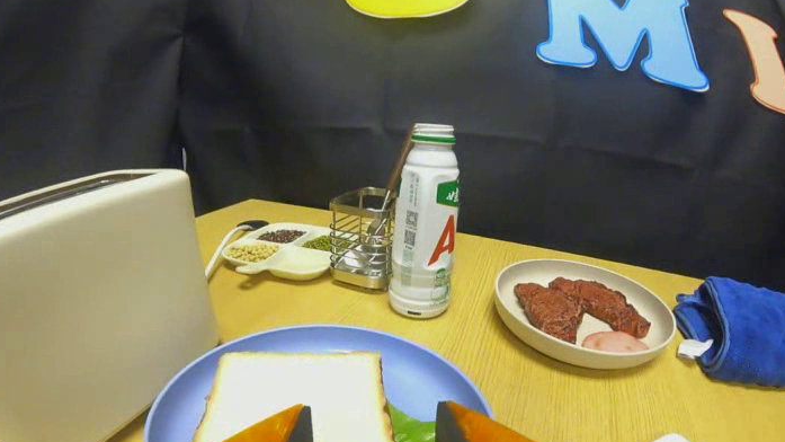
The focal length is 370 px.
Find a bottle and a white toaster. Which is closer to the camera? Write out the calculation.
Bottle: at (424, 240), depth ≈ 31.9 cm
White toaster: at (98, 321), depth ≈ 15.6 cm
Depths: 15.6 < 31.9
Answer: white toaster
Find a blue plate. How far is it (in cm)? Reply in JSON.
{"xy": [424, 381], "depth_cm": 24.4}
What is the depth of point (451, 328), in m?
0.340
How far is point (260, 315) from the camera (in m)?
0.347
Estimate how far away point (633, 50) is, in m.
0.409
